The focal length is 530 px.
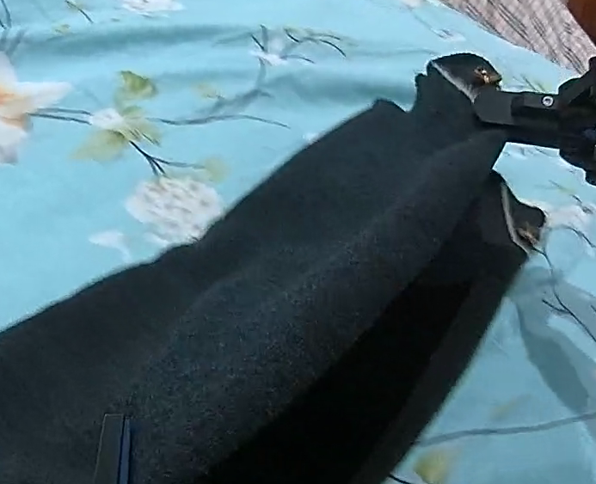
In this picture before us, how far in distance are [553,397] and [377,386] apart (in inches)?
3.99

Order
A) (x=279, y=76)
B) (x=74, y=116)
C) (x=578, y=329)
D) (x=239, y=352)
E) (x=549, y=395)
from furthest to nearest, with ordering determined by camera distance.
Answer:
(x=279, y=76), (x=74, y=116), (x=578, y=329), (x=549, y=395), (x=239, y=352)

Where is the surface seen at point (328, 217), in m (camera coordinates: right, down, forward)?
(0.012, -0.010, 0.210)

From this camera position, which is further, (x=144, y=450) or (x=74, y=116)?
(x=74, y=116)

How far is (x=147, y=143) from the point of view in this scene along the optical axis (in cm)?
30.4

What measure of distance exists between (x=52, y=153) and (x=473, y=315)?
9.84 inches

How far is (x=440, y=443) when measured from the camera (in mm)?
210

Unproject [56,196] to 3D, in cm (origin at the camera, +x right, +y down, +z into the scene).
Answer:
(-12.8, -2.6, 26.4)

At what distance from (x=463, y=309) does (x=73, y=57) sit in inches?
11.89

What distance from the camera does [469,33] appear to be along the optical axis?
1.962 feet

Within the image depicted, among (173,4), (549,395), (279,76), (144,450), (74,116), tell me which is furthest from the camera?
(173,4)

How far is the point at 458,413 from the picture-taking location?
22.1 centimetres

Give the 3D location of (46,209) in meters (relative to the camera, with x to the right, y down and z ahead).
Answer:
(-0.130, -0.019, 0.255)

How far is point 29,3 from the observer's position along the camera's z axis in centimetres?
38.2

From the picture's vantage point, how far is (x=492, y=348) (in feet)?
0.817

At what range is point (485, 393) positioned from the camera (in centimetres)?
23.0

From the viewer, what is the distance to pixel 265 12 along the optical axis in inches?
18.82

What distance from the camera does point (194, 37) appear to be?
385 millimetres

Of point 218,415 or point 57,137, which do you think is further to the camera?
point 57,137

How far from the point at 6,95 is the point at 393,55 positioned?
326 millimetres

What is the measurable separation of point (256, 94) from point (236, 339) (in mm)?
254

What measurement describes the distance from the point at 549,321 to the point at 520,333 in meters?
0.028
